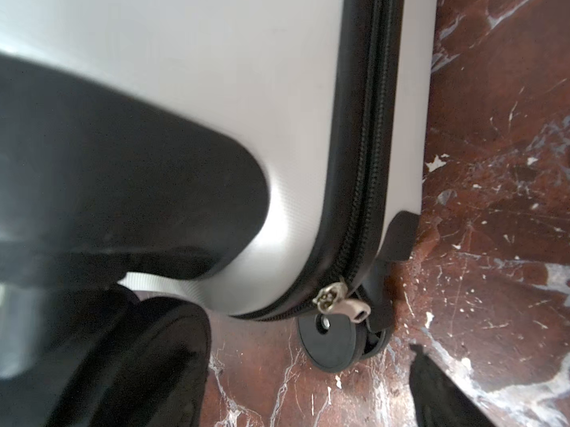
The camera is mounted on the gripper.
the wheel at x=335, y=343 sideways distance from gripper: 2 cm to the right
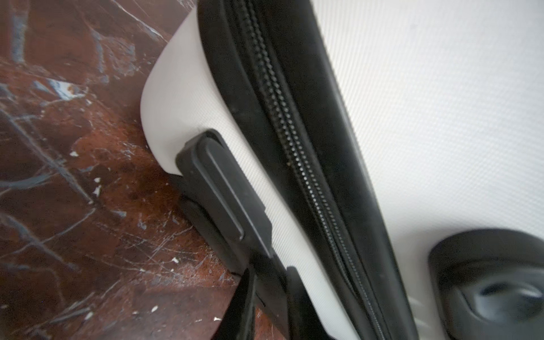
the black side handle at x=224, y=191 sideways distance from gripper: 2 cm to the left
